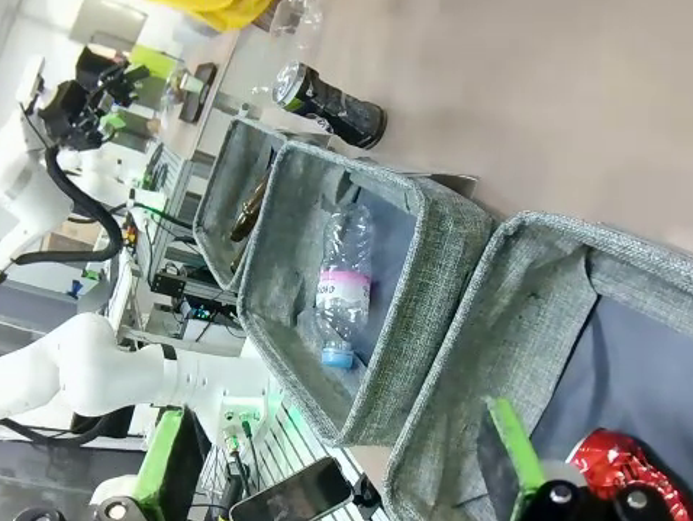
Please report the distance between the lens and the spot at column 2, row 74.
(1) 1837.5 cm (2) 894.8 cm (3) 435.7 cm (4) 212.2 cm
(3) 435.7 cm
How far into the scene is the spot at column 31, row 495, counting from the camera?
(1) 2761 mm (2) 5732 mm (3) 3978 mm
(1) 2761 mm
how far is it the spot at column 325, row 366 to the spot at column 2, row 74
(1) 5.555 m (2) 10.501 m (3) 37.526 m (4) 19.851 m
(1) 5.555 m
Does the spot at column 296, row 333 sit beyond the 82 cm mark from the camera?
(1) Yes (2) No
(2) No
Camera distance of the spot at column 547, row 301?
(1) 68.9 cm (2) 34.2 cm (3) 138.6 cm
(2) 34.2 cm
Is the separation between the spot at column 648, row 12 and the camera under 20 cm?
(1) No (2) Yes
(1) No
